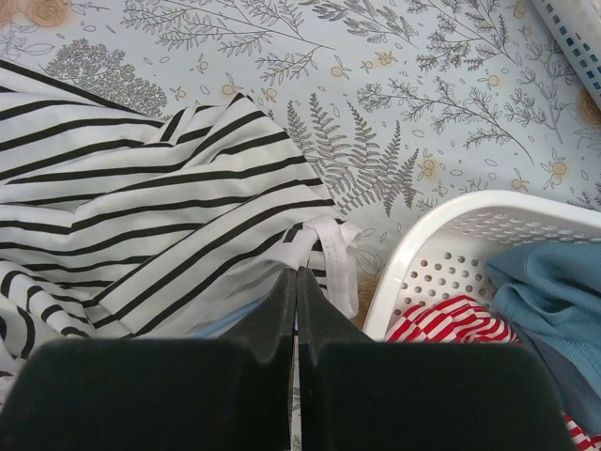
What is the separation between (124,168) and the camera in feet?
0.80

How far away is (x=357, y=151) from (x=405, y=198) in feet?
0.18

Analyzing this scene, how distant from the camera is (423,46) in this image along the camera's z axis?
30.5 centimetres

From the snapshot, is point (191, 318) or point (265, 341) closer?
point (265, 341)

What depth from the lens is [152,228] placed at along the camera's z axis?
0.814 feet

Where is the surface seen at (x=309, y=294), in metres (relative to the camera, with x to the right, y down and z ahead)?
(0.003, 0.019, 0.110)

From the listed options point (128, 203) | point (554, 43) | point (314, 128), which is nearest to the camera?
point (128, 203)

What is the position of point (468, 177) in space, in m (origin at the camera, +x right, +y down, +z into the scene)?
(0.139, -0.044, 0.305)

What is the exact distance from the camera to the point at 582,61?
294 mm

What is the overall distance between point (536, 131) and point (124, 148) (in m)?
0.33

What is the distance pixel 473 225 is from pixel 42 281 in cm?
29.6

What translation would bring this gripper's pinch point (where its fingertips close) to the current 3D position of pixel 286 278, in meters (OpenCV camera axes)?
(-0.003, -0.002, -0.021)

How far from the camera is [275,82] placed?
11.50 inches

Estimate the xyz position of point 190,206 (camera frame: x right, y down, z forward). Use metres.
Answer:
(-0.073, -0.015, 0.244)

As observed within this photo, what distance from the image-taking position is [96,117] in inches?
9.87

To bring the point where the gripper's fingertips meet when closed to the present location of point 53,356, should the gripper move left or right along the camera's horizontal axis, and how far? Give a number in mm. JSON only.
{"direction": "left", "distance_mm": 21}

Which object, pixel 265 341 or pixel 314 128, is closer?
pixel 265 341

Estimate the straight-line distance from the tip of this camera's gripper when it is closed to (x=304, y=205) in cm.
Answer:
9.6

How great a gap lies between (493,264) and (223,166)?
8.20 inches

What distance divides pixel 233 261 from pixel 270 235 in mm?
31

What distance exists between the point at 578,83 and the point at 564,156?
0.216 ft

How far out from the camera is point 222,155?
0.787ft

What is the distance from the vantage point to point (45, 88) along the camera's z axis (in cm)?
27.2

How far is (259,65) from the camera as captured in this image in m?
0.29

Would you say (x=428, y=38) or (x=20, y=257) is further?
(x=428, y=38)

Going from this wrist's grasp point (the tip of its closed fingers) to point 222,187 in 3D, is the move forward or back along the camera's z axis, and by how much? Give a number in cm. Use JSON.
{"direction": "forward", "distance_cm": 8.8}

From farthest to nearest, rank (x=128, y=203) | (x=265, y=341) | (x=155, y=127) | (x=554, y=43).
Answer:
(x=554, y=43)
(x=155, y=127)
(x=128, y=203)
(x=265, y=341)
